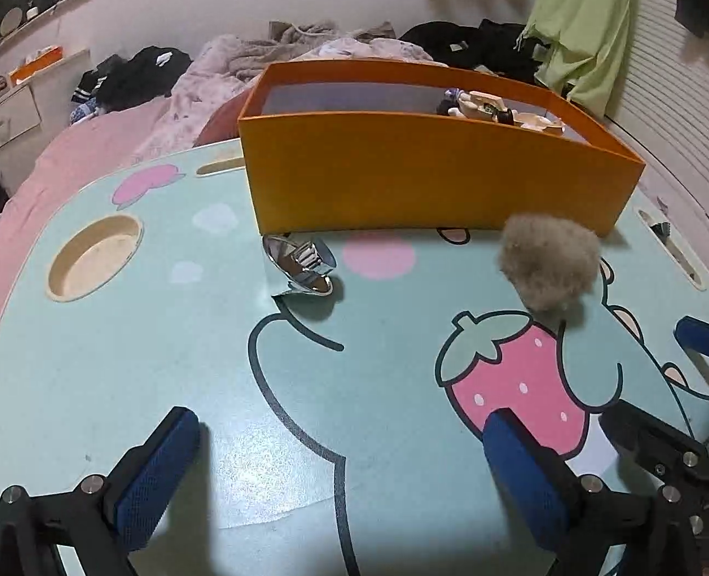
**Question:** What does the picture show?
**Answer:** A robot gripper is over a pale blue-green cartoon-print table holding an open orange box, a shiny metallic object and a fluffy ball, with a pink bed and clothes behind.

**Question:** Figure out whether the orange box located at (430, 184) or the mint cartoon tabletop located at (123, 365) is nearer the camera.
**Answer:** the mint cartoon tabletop

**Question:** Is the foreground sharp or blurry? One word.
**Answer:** Sharp

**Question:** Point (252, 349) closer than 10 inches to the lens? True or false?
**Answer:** true

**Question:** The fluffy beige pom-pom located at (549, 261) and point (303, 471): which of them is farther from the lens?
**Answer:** the fluffy beige pom-pom located at (549, 261)

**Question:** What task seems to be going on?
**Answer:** Probably picking up small objects to put in a box

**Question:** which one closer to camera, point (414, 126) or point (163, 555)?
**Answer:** point (163, 555)

